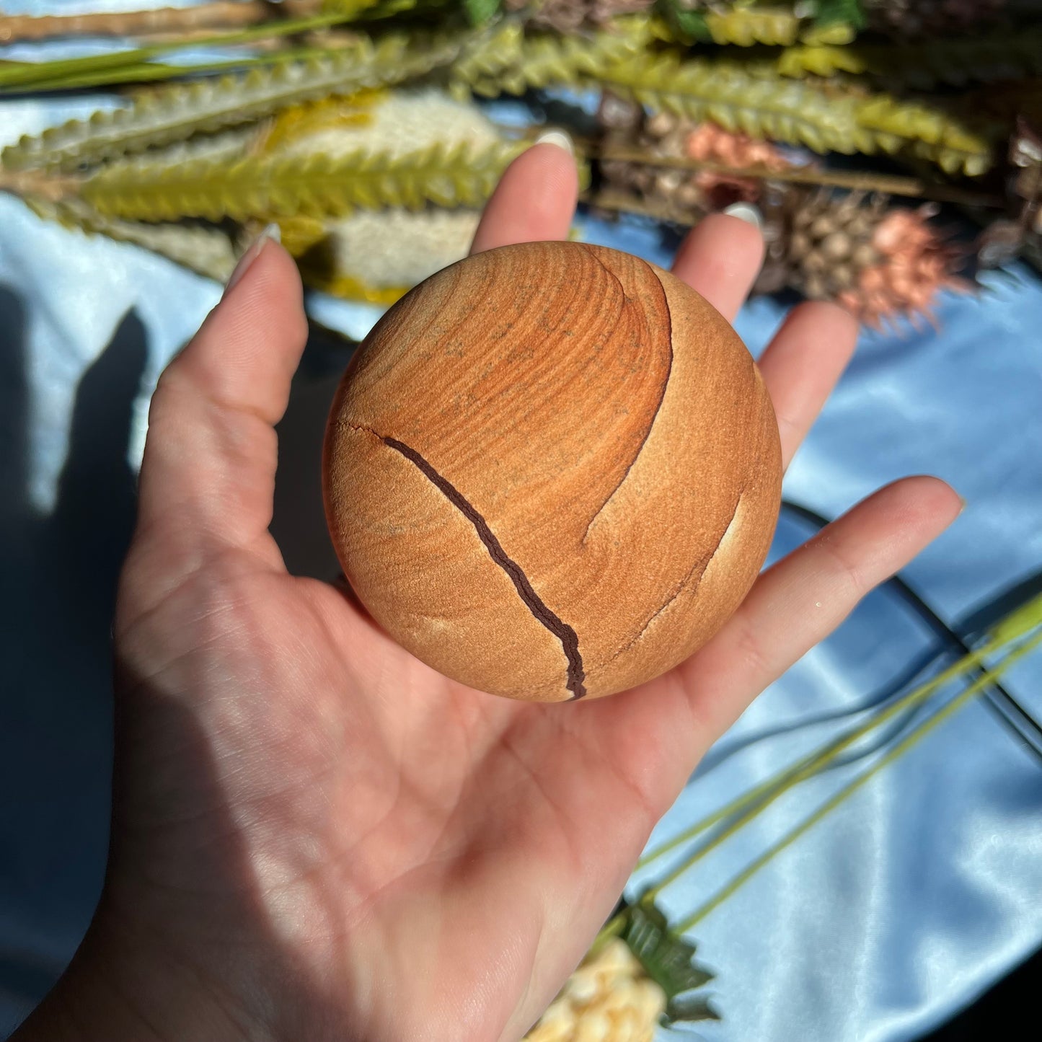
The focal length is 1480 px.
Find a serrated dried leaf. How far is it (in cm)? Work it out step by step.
Pixel: (299, 182)
Opposite edges: (80, 195), (524, 148)
Span in pixels = sqrt((524 - 80)^2 + (195 - 148)^2) = 446 px
Actual span: about 9.2 cm
Distance from the camera = focal length * actual span / span in pixels = 1480 * 9.2 / 446 = 30.5 cm
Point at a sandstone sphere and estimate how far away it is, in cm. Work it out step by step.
Pixel: (552, 471)
Opposite edges: (439, 668), (667, 274)
Span in pixels = sqrt((667 - 439)^2 + (668 - 274)^2) = 455 px
Actual span: about 7.5 cm
Distance from the camera = focal length * actual span / span in pixels = 1480 * 7.5 / 455 = 24.4 cm
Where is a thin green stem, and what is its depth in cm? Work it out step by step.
Pixel: (800, 772)
Opposite edges: (646, 894), (993, 641)
Span in pixels = sqrt((993 - 646)^2 + (894 - 641)^2) = 429 px
Actual span: about 9.6 cm
Distance from the camera = focal length * actual span / span in pixels = 1480 * 9.6 / 429 = 33.1 cm
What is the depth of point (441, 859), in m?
0.273
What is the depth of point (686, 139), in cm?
33.8
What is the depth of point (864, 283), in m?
0.333
